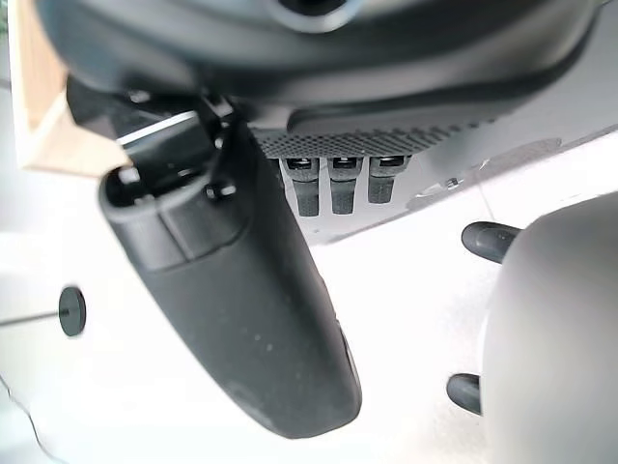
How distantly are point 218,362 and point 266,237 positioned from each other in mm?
37

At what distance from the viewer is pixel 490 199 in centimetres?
54.1

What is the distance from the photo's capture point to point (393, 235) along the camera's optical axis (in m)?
0.576

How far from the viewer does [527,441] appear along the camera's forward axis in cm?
8.5

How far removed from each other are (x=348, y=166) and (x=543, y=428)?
0.113 m

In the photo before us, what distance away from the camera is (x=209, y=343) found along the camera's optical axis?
73 millimetres

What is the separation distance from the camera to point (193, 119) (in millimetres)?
52

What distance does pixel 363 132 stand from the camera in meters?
0.071

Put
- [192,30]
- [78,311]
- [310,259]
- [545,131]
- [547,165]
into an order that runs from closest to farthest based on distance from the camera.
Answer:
[192,30], [310,259], [545,131], [547,165], [78,311]

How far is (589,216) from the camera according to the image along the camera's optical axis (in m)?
0.111

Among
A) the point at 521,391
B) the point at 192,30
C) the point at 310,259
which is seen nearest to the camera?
the point at 192,30

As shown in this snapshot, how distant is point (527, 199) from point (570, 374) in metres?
0.524

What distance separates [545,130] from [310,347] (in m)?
0.174

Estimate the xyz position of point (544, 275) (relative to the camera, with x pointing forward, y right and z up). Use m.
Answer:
(0.113, 0.092, -0.014)

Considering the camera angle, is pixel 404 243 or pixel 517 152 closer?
pixel 517 152

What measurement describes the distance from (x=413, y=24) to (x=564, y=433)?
0.356ft

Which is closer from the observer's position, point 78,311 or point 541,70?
point 541,70

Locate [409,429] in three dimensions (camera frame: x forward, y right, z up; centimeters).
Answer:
(57.8, 20.4, -37.9)

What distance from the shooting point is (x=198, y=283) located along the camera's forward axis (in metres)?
0.064

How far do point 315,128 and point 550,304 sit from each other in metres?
0.142

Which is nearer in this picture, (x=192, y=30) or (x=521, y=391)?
(x=192, y=30)

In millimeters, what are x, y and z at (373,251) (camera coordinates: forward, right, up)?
(582, 131, -24)

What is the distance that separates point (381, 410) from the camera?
23.24 inches
